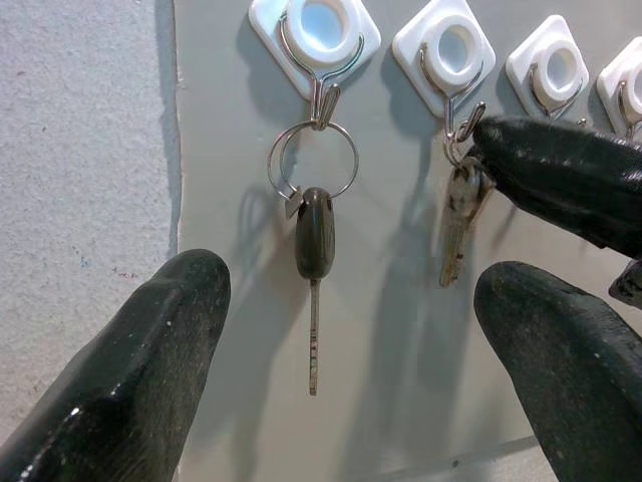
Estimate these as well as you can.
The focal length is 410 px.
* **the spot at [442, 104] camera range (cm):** 17.4
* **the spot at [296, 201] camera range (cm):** 15.3
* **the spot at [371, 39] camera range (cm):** 15.7
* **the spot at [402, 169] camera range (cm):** 17.4
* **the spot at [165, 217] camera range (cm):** 14.9
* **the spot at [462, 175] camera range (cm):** 16.4
